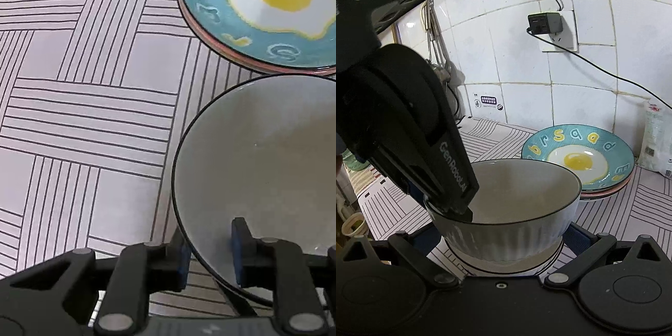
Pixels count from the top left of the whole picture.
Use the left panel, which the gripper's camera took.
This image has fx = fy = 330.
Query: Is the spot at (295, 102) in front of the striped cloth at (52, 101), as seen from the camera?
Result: Yes
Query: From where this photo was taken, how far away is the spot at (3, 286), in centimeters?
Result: 7.5 cm
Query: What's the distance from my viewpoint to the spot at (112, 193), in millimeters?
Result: 279 mm
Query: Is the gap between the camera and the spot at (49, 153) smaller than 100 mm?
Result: No
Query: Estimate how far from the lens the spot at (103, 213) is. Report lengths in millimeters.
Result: 278 mm
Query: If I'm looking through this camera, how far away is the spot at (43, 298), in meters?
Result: 0.072 m
